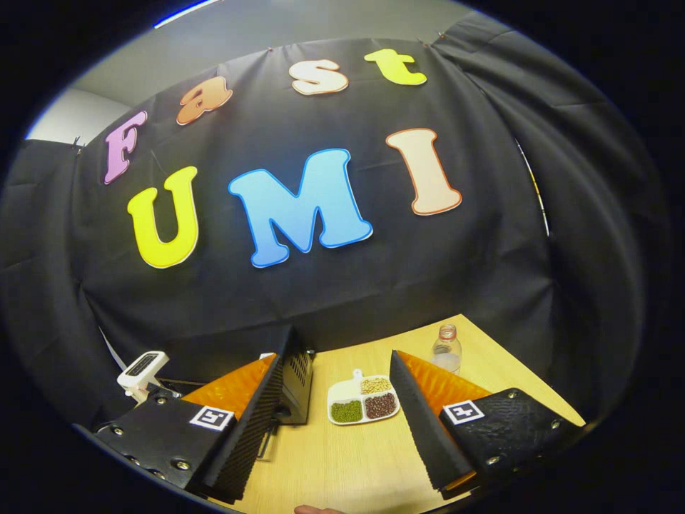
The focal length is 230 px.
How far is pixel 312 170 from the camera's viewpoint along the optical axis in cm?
57.4

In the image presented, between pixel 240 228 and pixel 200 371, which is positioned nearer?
pixel 200 371

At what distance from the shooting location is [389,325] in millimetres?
688

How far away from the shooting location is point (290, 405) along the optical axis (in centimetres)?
34.9

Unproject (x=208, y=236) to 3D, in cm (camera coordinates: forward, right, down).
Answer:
(58.0, -38.6, -6.9)

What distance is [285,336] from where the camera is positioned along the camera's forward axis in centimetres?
49.3

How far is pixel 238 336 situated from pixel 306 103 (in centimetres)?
78.3

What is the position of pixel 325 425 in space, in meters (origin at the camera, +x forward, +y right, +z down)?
(0.369, -0.029, 0.414)

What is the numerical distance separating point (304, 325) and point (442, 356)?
1.431 ft

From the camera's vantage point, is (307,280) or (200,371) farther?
(307,280)

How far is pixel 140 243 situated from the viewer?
52.9 cm

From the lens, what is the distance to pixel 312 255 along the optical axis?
62.2 cm

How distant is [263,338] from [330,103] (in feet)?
2.509

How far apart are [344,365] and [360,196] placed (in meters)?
0.541

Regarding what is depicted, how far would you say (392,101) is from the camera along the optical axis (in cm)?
54.7

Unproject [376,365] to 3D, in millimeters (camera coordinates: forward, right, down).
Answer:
(565, 98, 338)

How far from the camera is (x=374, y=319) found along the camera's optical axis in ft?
2.227

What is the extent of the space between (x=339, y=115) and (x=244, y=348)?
29.59 inches

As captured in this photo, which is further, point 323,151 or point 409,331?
point 409,331

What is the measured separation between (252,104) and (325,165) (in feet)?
1.156

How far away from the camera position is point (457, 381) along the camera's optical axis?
0.094m
